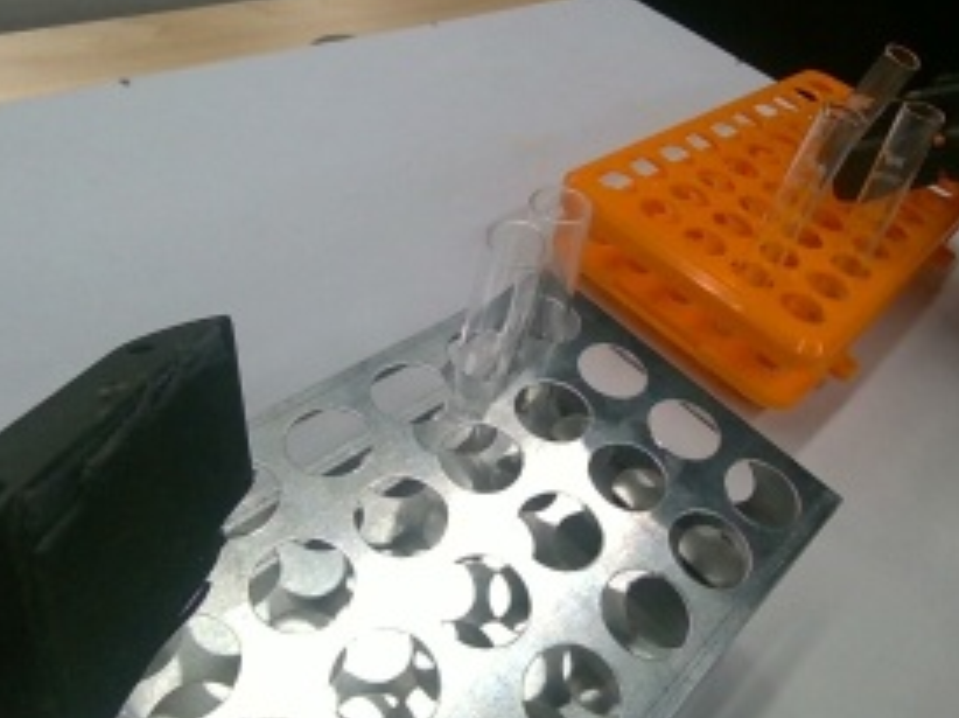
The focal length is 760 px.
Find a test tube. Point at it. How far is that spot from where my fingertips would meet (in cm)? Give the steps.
Where the fingertips would meet: pixel (607, 372), depth ≈ 11.2 cm
Test tube: pixel (509, 267), depth ≈ 16.4 cm
Ahead = object depth − fingertip depth = 16.4 − 11.2 = 5.2 cm
Right of the fingertips ≈ -1.6 cm
Down from the fingertips ≈ -1.9 cm
Distance = √(ahead² + right² + down²) = √(5.2² + (-1.6)² + (-1.9)²) = 5.8 cm
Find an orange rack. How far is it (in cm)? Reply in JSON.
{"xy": [764, 306], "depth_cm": 27.1}
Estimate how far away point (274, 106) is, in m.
0.381
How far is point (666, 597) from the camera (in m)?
0.154
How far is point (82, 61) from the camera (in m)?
0.407
